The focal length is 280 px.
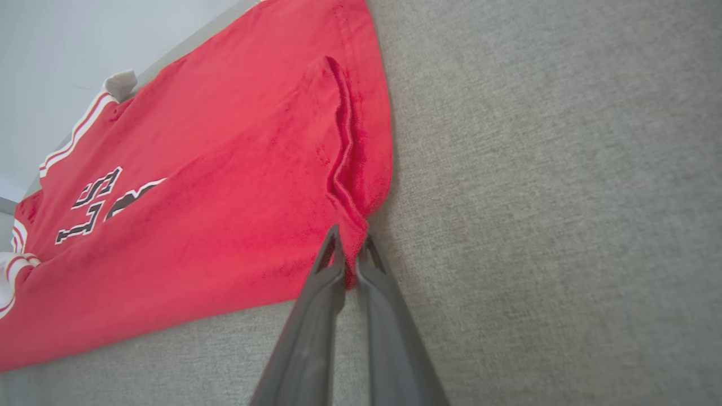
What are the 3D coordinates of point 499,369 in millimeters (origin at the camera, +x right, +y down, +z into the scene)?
(40, 48, 77)

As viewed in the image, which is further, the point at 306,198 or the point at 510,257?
the point at 306,198

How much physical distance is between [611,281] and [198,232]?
16.8 cm

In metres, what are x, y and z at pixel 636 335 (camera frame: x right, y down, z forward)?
(0.071, 0.034, 0.067)

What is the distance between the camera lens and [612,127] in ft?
0.276

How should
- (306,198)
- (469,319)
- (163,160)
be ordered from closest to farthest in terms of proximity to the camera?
(469,319) < (306,198) < (163,160)

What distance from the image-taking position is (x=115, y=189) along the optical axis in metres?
0.191

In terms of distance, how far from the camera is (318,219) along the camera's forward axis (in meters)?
0.113

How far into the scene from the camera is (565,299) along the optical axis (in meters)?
0.076

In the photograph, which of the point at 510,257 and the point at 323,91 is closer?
the point at 510,257

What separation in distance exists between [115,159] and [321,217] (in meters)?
0.202

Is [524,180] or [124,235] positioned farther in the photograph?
[124,235]

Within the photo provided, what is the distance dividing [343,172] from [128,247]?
14.7 cm

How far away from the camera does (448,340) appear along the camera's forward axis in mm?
84

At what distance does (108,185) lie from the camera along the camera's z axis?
0.652 feet

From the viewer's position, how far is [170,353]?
0.452ft

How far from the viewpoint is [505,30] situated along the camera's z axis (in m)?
0.110

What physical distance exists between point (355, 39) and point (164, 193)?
0.134m

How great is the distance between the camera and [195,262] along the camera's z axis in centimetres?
13.9

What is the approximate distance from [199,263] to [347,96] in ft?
0.360

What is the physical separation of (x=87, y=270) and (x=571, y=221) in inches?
10.28

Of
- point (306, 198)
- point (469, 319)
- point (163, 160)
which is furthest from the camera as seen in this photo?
point (163, 160)

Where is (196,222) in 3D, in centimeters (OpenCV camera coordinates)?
(-8.7, 1.1, 14.6)
